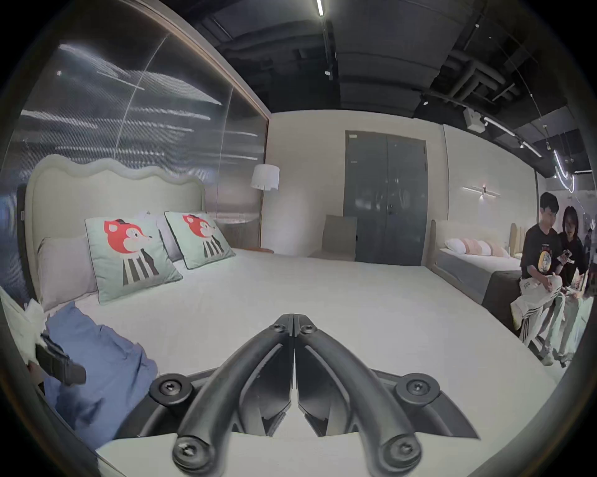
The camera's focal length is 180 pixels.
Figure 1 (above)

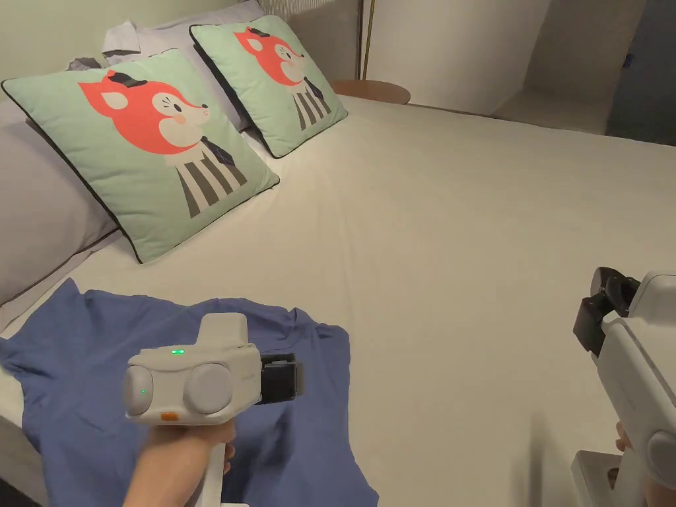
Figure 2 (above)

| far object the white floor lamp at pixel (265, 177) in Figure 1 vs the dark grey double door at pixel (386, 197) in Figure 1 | the dark grey double door |
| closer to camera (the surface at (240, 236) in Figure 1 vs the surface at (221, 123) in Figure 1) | the surface at (221, 123) in Figure 1 |
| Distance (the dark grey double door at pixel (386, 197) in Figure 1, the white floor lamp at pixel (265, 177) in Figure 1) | 1.87 metres |
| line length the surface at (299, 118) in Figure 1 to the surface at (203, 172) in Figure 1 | 2.09 metres |
